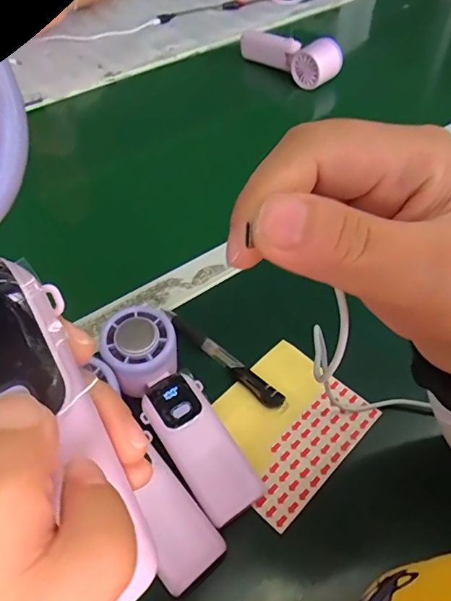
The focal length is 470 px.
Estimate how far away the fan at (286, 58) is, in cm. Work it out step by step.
Endpoints: (241, 53), (343, 62)
Physical size ≈ 15.9 cm
Size in the image = sqrt((343 - 241)^2 + (62 - 53)^2) = 102 px
Depth = focal length * physical size / size in the image = 470 * 15.9 / 102 = 73.3 cm
